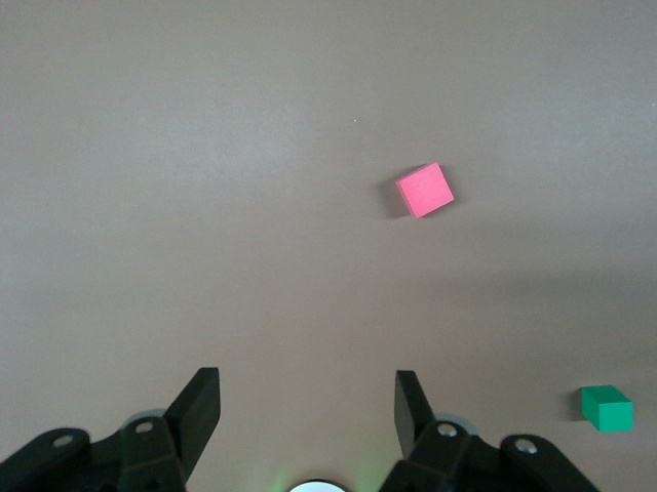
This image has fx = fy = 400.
Please report the distance between the lens and the table located at (x=305, y=395). Measure in centimeters. Return JSON. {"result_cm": 69.2}
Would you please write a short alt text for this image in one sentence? Two small cubes, one pink and one green, rest on a plain greyish surface in front of an open black robot gripper.
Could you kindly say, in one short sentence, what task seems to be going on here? The robot seems to be getting ready to pick up or move small coloured blocks, though it is not holding either one yet.
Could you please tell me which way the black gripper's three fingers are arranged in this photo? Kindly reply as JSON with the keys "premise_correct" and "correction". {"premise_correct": false, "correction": "The gripper shows two black fingers, one at the lower left and one at the lower right, rather than three."}
